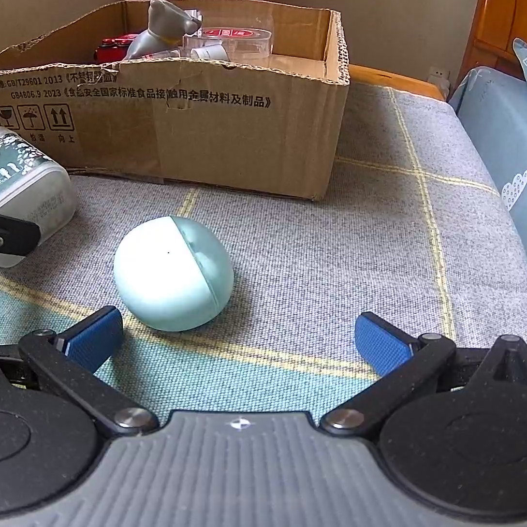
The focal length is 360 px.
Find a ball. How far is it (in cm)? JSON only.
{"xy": [172, 268], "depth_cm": 14.4}
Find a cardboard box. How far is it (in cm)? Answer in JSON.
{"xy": [228, 124], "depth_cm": 17.9}
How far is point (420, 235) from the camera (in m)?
0.19
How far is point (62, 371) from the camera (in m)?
0.07
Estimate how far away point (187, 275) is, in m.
0.14
